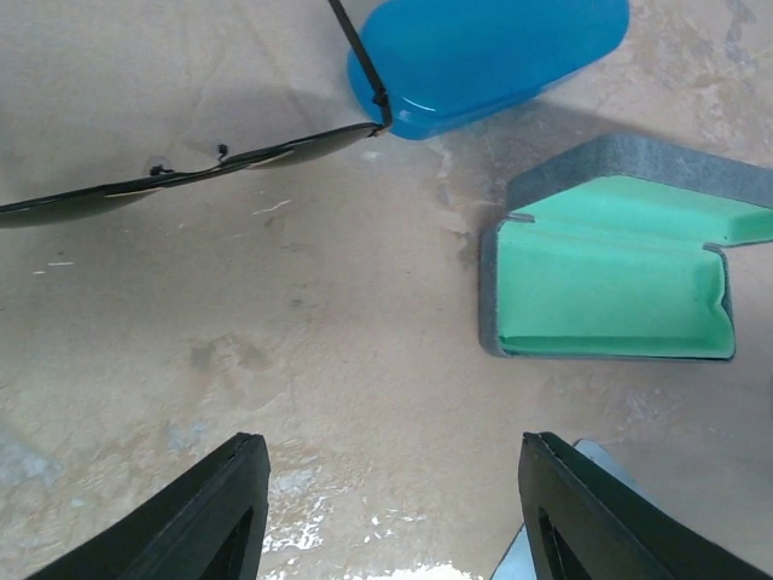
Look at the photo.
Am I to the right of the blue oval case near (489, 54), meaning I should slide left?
no
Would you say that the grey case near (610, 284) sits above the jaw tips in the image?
yes
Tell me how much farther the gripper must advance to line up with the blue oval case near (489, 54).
16.1 centimeters
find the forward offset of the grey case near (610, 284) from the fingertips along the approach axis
16.7 centimeters
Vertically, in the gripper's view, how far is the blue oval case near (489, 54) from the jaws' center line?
7.7 centimeters up
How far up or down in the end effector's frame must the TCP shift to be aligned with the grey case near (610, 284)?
3.7 centimeters down
